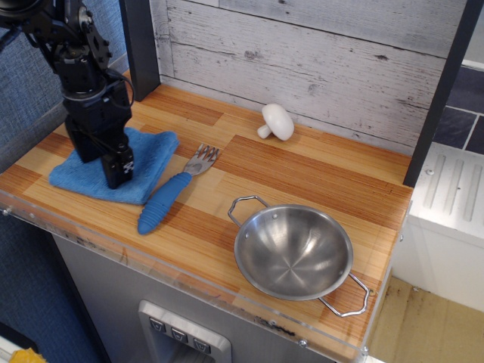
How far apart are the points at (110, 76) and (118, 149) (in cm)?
6.8
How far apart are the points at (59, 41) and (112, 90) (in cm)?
7.1
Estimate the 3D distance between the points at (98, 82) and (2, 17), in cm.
11.4
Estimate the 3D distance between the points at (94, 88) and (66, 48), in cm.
3.9
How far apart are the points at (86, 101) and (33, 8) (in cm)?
12.0
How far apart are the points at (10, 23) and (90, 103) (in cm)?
10.6
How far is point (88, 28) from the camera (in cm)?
35.9
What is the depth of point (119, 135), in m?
0.437
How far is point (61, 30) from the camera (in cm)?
33.5
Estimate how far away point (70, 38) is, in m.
0.355
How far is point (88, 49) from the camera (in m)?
0.392
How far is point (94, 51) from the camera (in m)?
0.377
